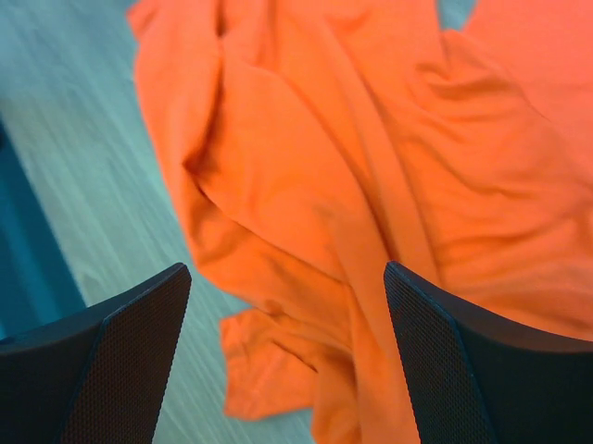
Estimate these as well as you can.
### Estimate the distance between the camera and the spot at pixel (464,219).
About 0.258 metres.

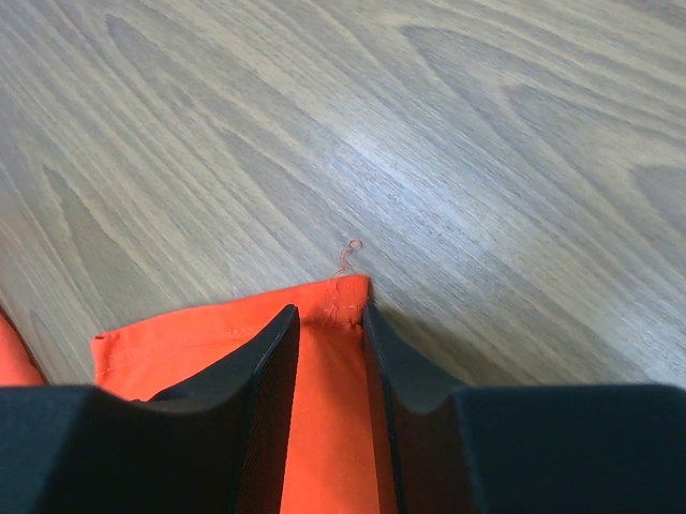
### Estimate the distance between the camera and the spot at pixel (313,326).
About 0.159 metres.

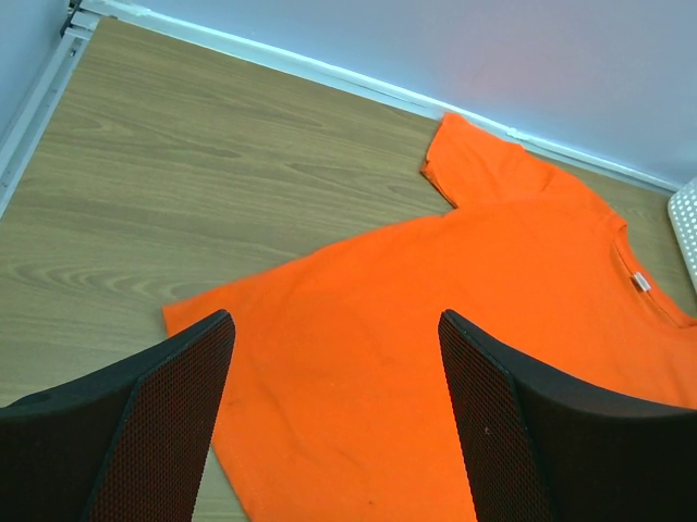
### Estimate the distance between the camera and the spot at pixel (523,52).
About 0.546 metres.

